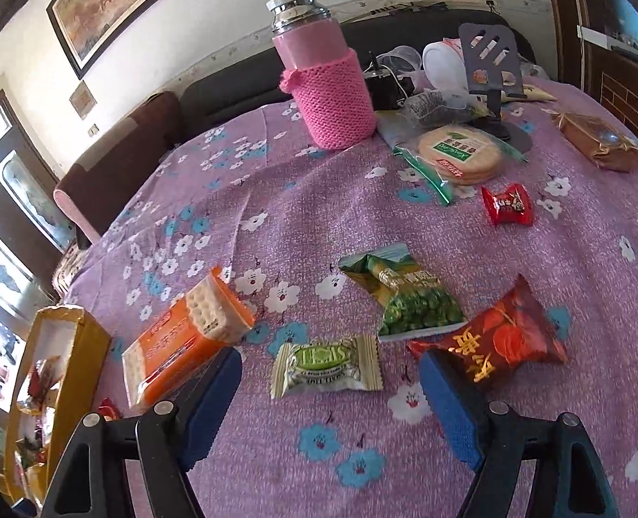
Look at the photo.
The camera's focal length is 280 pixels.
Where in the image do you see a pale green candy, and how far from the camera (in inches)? [328, 366], 5.0 inches
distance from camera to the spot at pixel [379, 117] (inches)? It's roughly 12.0 inches from the lens.
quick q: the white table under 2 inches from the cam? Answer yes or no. This photo doesn't show any white table.
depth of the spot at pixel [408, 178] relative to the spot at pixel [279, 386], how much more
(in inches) About 3.7 inches.
